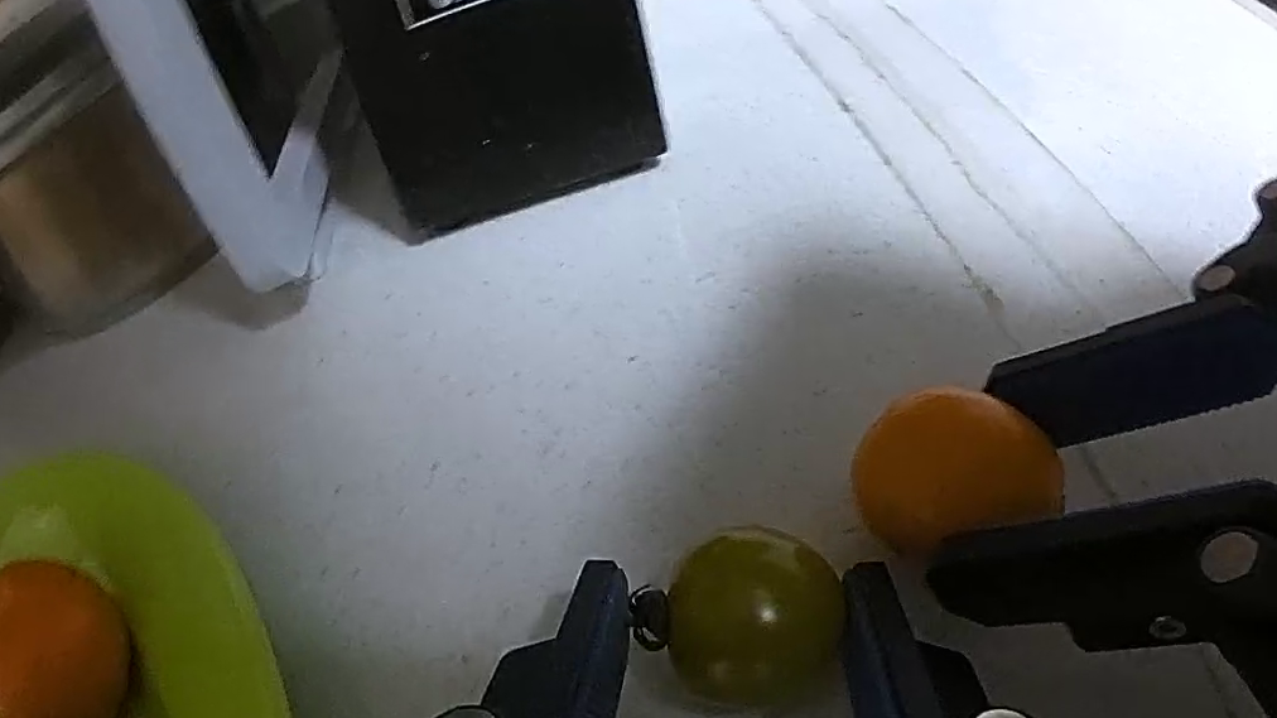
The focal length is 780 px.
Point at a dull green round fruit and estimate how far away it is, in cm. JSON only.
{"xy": [755, 617], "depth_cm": 10.5}
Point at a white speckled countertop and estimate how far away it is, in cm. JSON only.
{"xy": [615, 351], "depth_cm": 17.6}
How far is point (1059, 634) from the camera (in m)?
0.121
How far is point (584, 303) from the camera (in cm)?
18.8
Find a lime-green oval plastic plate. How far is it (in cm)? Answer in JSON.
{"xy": [232, 641], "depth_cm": 11.5}
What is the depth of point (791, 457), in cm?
15.1
